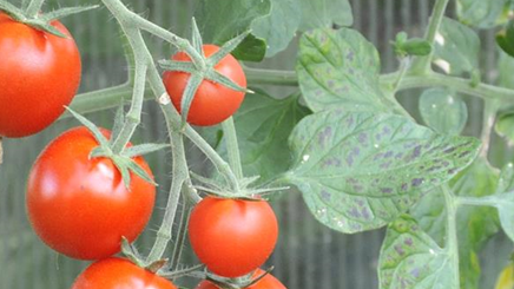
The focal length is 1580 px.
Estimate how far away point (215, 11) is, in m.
0.714
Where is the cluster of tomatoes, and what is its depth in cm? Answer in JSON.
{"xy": [116, 210], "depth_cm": 61.5}
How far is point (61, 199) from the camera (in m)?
0.613
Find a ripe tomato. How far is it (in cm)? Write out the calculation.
Location: (85, 198)
Edges: (38, 157), (132, 240)
Span in the image = √((132 - 38)² + (240 - 157)²) = 125 px
True span ≈ 4.9 cm
Distance = focal length × true span / span in the image = 1580 × 4.9 / 125 = 61.9 cm
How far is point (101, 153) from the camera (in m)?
0.616
